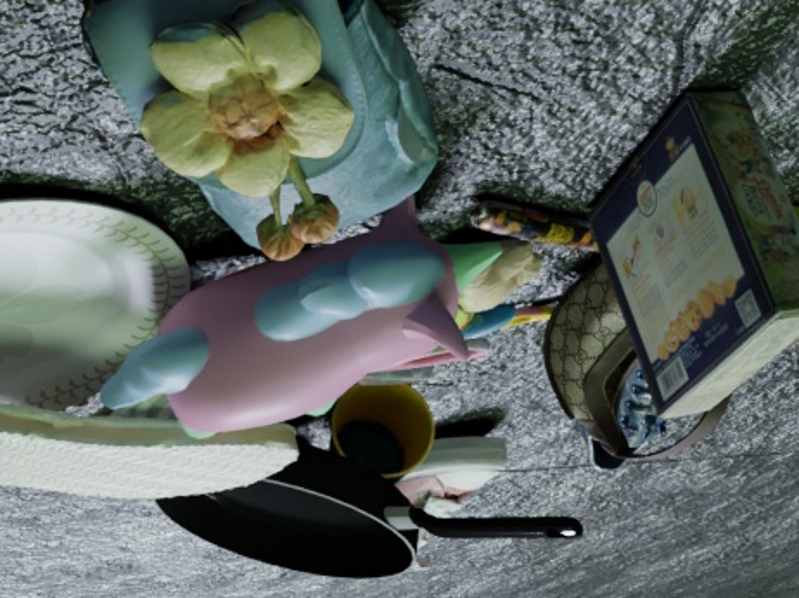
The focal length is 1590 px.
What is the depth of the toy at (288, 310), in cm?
91.3
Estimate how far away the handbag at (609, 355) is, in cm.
106.2
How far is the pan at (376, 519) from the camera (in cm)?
115.5
